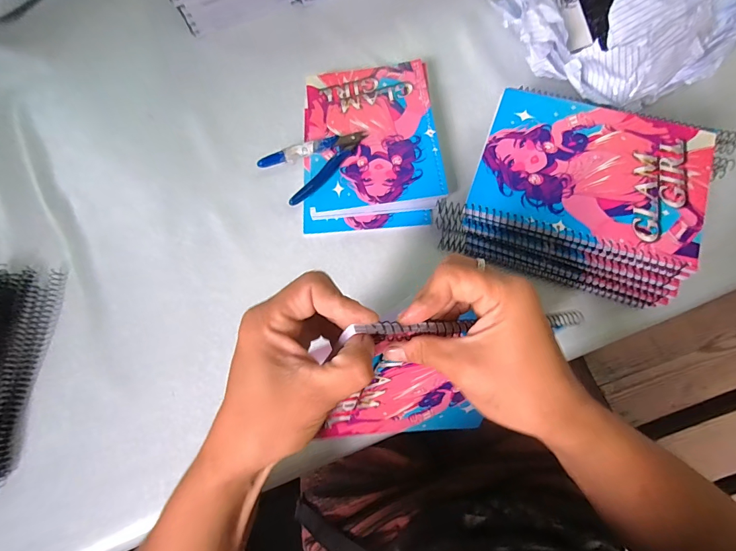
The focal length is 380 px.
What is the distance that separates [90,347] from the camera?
408 millimetres

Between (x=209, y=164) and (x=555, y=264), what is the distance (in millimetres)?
423

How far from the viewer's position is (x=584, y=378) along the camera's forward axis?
937mm

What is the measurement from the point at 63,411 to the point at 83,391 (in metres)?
0.025

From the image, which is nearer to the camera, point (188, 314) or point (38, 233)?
point (188, 314)

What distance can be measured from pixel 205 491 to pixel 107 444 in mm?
249

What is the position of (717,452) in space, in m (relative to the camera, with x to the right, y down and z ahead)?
(0.828, 0.421, 0.844)

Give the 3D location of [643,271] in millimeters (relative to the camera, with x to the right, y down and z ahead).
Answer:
(246, -3, 326)

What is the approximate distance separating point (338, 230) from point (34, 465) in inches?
15.02

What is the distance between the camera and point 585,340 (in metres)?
0.381

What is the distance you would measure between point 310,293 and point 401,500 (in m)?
0.342

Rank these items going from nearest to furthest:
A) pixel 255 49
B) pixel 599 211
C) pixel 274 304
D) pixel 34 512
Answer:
pixel 274 304 → pixel 599 211 → pixel 34 512 → pixel 255 49

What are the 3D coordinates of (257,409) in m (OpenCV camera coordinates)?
(-0.056, 0.069, 0.192)

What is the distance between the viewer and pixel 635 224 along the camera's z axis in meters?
0.320

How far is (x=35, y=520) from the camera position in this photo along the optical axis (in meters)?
0.359

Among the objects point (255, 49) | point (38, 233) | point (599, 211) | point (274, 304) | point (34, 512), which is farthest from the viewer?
point (255, 49)

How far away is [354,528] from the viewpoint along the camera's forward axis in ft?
1.350

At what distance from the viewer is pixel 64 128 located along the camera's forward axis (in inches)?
20.88

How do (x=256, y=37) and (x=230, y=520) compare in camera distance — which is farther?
(x=256, y=37)

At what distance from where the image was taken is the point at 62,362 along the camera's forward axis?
0.409 m

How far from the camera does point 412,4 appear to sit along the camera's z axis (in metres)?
0.554

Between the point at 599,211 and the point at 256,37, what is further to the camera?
the point at 256,37

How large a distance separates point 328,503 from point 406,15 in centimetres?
66.0
